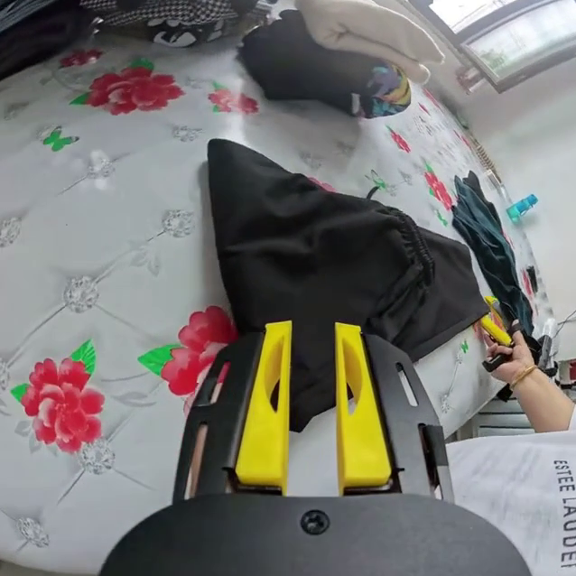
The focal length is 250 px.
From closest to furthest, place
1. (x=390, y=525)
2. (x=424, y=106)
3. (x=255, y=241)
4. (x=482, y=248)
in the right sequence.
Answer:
(x=390, y=525) < (x=255, y=241) < (x=482, y=248) < (x=424, y=106)

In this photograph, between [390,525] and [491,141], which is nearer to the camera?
[390,525]

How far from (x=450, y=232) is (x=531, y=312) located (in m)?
0.672

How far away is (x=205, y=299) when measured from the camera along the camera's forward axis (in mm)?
268

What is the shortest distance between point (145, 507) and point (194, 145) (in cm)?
42.4

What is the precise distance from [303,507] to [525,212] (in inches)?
85.36

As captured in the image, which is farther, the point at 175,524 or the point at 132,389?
the point at 132,389

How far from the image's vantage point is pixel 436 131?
3.125ft

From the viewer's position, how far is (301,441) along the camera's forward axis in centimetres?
24.9

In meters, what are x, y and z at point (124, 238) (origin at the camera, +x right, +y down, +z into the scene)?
(-0.177, -0.057, 0.245)

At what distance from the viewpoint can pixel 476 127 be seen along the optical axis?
154.8 centimetres

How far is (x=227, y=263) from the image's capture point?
268 mm

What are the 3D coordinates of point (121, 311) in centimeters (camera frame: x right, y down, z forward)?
(-16.7, 1.7, 22.5)

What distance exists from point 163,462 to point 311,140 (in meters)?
0.523

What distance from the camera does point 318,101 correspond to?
0.496 metres

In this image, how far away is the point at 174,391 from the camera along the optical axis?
0.734 ft

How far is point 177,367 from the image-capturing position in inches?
9.17
